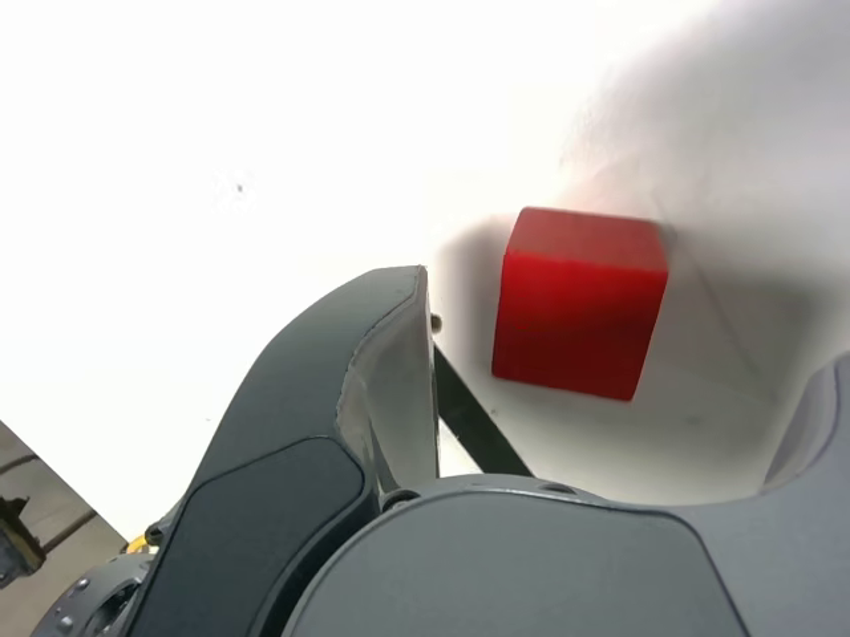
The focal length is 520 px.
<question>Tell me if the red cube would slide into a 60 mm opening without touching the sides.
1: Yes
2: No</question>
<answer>1</answer>
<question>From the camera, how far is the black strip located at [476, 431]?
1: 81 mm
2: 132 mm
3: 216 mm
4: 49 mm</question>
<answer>3</answer>
